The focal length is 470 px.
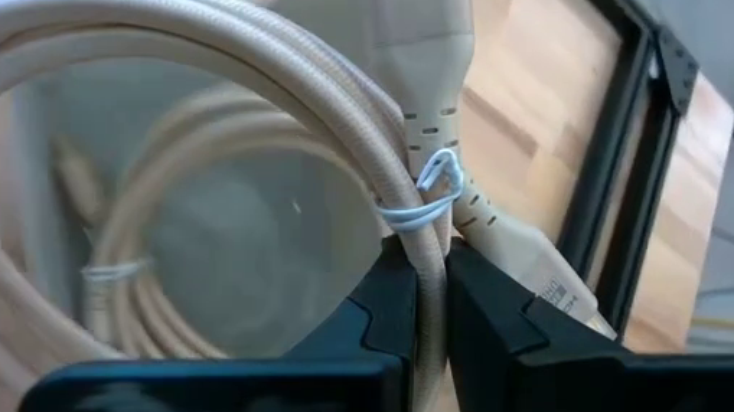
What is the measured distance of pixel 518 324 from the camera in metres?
0.07

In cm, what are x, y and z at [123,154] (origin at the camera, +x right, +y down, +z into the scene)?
(-10.7, -2.3, 21.1)

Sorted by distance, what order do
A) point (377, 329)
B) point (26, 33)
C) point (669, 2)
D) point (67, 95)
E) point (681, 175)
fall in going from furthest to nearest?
point (669, 2) → point (681, 175) → point (67, 95) → point (26, 33) → point (377, 329)

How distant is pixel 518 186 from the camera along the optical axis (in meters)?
0.33

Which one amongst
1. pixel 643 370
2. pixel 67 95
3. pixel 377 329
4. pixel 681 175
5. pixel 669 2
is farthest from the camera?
pixel 669 2

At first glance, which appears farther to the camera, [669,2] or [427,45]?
[669,2]

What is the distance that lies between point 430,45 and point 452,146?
20 millimetres

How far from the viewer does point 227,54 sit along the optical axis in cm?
8.5

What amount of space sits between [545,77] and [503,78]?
0.04 meters

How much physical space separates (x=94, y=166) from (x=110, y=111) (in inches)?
0.98

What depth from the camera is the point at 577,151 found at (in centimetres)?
35.7

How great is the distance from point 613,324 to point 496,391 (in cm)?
32.6

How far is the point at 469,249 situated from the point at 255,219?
0.15 m

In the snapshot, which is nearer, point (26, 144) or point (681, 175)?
point (26, 144)

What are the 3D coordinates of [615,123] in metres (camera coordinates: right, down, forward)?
(0.196, -0.065, 0.358)

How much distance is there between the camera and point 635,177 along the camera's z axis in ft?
1.20

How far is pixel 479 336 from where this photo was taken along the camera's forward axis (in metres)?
0.08

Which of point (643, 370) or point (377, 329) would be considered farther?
point (377, 329)

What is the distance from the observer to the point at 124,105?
0.21 metres

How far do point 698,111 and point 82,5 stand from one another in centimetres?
51.2

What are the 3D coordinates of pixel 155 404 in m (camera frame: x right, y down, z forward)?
(-0.016, 0.015, 0.037)

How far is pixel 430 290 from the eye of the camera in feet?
0.30

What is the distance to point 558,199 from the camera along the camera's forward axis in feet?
1.14
